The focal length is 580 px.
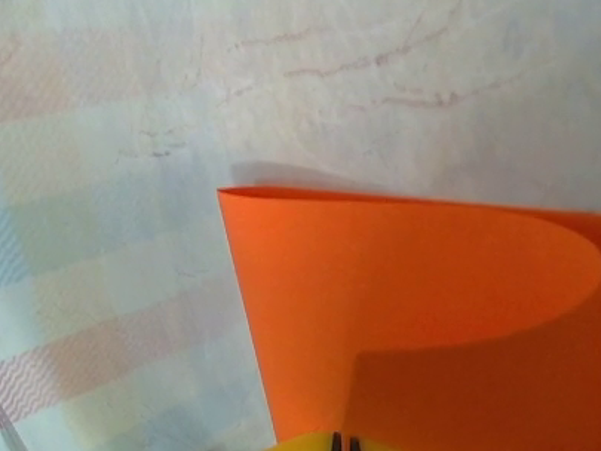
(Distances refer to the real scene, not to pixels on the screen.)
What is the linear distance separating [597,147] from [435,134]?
0.061ft

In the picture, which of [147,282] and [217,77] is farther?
[147,282]

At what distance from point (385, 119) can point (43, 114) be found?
0.143 meters

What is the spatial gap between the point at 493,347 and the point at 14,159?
215mm

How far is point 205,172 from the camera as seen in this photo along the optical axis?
11.0 centimetres

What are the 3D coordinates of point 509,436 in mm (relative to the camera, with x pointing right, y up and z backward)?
(25, -25, -66)

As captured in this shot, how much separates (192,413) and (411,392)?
0.095 m

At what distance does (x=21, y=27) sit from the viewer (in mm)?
173

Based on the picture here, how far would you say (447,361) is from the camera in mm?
71

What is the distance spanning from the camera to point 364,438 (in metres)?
0.085

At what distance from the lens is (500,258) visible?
6.1cm

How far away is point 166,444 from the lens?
18.4 cm

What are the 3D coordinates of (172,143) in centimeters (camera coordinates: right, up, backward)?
(-2.5, 1.6, -11.7)

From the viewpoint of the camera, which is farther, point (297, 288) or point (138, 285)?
point (138, 285)

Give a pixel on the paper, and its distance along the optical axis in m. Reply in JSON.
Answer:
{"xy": [434, 270], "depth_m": 0.068}

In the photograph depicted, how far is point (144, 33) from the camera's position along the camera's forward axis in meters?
0.113

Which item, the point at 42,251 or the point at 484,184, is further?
the point at 42,251

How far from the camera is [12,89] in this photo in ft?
0.661
